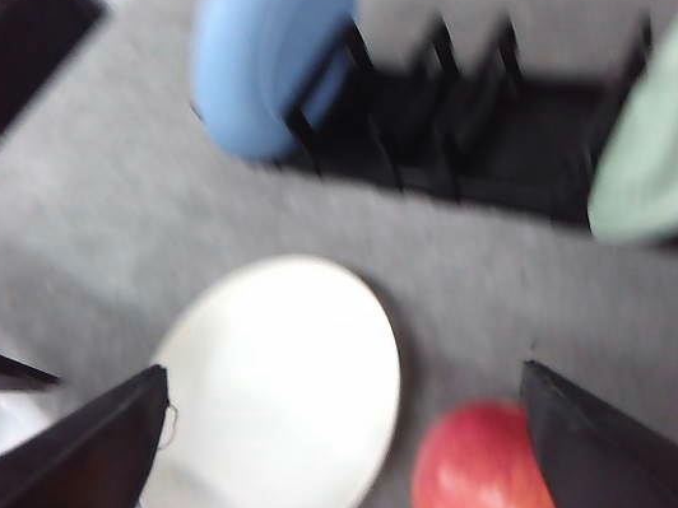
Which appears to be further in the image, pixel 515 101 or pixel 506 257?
pixel 515 101

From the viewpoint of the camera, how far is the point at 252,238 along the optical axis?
1.610ft

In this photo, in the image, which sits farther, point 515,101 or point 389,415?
point 515,101

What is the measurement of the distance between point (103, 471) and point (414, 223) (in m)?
0.343

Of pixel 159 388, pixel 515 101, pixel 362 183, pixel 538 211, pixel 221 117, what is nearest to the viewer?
pixel 159 388

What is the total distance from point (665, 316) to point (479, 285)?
10.5cm

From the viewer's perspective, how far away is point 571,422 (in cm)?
10.0

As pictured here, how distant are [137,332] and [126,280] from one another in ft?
0.210

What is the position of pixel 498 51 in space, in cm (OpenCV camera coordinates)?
(10.8, -13.6, 38.6)

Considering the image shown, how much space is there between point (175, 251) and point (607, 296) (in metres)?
0.363

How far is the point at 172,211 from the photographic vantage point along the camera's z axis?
1.831ft

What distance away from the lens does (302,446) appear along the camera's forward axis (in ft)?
1.212

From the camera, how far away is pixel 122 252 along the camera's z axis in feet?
1.841

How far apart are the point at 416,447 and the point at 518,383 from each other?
0.070 meters

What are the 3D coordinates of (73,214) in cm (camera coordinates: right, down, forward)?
(-29.0, -4.3, 63.4)

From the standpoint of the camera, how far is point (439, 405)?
0.347m

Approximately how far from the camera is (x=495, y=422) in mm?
267

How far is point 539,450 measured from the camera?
115 millimetres

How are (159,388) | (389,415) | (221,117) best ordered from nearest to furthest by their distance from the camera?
(159,388)
(389,415)
(221,117)

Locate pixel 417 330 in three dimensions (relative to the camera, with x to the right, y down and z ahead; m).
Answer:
(0.051, 0.050, 0.377)

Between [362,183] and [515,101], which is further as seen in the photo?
[362,183]

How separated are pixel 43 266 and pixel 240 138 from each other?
31.9 centimetres

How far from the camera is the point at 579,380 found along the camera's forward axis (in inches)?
12.50
